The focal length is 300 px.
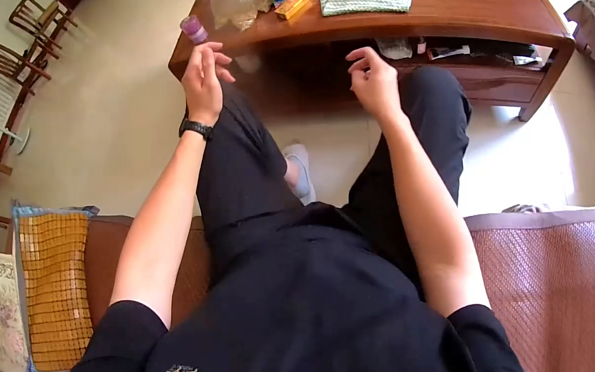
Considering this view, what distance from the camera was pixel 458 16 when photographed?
638 mm

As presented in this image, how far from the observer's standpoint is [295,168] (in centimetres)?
95.8

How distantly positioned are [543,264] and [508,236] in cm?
11.7

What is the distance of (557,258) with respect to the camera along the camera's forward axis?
47.0cm

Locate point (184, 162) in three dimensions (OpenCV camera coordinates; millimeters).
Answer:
(-171, -38, 440)

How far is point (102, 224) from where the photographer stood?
86.5cm

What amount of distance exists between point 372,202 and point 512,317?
1.274ft

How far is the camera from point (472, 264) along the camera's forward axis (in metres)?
0.348

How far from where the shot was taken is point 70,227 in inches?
30.17

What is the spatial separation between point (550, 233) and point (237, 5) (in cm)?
97.5

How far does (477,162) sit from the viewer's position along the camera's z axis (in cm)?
98.2

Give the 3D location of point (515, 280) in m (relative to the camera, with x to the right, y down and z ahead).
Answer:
(0.457, 0.187, 0.492)

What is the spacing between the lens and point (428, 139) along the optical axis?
466 millimetres

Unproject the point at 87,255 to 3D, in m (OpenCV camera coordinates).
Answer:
(-0.659, 0.207, 0.770)

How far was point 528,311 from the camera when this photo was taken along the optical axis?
0.457 meters
